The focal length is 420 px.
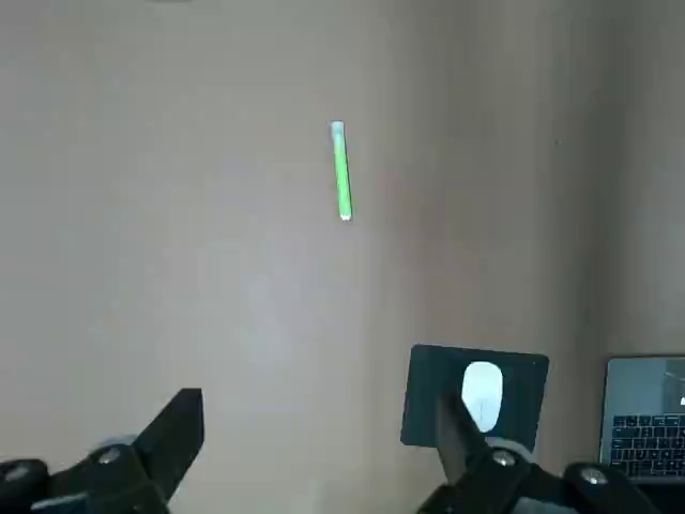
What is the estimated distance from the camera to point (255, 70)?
0.56m

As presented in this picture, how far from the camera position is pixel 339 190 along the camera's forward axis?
580mm

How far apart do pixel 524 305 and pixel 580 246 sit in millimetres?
114

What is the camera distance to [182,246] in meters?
0.59

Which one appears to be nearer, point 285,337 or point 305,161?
point 305,161

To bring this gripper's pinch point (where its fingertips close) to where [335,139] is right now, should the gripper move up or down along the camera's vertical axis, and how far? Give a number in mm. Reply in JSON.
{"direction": "up", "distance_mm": 220}

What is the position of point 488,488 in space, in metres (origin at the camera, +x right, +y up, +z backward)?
(0.030, -0.047, -0.085)

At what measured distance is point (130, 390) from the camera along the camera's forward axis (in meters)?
0.63

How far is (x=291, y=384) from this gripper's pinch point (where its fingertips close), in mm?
491

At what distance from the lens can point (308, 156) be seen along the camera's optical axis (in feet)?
1.89

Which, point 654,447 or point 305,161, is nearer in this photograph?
point 305,161

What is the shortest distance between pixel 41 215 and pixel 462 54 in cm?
63.1

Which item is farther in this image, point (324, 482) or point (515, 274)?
point (324, 482)

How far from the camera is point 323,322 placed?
23.98 inches

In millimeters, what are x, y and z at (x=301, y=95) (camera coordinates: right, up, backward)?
(-59, 227, -563)

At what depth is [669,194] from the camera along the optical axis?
0.58m

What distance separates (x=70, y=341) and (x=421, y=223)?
54.7 cm

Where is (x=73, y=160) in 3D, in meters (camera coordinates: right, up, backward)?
(-0.380, 0.144, -0.577)

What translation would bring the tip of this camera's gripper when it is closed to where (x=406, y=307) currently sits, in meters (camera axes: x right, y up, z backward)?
(0.098, -0.015, -0.449)

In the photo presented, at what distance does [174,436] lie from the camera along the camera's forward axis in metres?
0.12

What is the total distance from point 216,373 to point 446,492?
595 millimetres

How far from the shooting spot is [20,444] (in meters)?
0.64

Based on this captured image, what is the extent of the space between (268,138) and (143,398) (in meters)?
0.43

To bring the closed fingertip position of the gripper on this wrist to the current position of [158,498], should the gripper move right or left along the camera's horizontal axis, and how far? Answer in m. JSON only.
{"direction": "left", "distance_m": 0.027}

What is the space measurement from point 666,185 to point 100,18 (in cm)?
81.0
